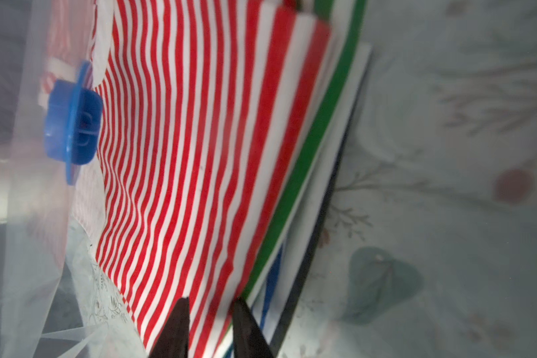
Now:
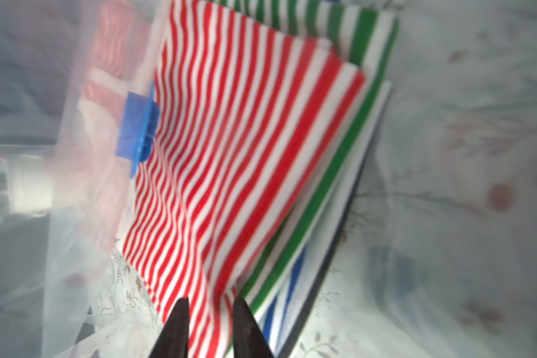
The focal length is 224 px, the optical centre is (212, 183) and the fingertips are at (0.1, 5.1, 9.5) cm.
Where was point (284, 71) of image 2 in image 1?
[236, 35]
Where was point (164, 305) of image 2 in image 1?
[137, 316]
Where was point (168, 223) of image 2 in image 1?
[138, 226]
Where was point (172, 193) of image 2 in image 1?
[142, 193]
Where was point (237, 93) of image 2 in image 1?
[197, 71]
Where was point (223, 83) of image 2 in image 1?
[179, 60]
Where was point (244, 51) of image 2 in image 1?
[195, 18]
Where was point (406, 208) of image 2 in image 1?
[398, 203]
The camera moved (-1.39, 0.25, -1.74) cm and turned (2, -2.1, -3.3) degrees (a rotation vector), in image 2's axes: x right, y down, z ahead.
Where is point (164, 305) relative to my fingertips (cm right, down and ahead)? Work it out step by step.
Match in image 1: (137, 316)
Lens distortion: small
Corrected for the turn = (137, 316) rotated by (-2, 2.1, 3.3) degrees = (137, 321)
Disparity in x = 137 − 164 = -27 px
Pixels from centre = 137 − 212 = -75 px
Depth = (focal length × move right − pixels from centre × move ahead) / disparity = (224 × (-1.39) − (-75) × (-1.74)) / (-27) = (-311.36 − 130.5) / (-27) = -441.86 / (-27) = 16.4 cm
Right of the camera ≈ -3.5 cm
Down from the camera ≈ 8.4 cm
From the fingertips = (right, down, depth) − fingertips = (-3.5, 8.4, 16.4) − (0.1, 5.1, 9.5) = (-3.6, 3.3, 6.9) cm
Would closing now pinch that exact spot? no
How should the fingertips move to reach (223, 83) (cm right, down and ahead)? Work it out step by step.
Match in image 1: (179, 60)
Lens distortion: small
Corrected for the turn = (179, 60) rotated by (-2, 2.1, 3.3) degrees = (195, 69)
Disparity in x = 195 − 223 = -28 px
Pixels from centre = 195 − 212 = -17 px
Depth = (focal length × move right − pixels from centre × move ahead) / disparity = (224 × (-1.39) − (-17) × (-1.74)) / (-28) = (-311.36 − 29.58) / (-28) = -340.94 / (-28) = 12.2 cm
Right of the camera ≈ 0.6 cm
Down from the camera ≈ -5.1 cm
From the fingertips = (right, down, depth) − fingertips = (0.6, -5.1, 12.2) − (0.1, 5.1, 9.5) = (0.5, -10.2, 2.7) cm
Would closing now pinch that exact spot? no
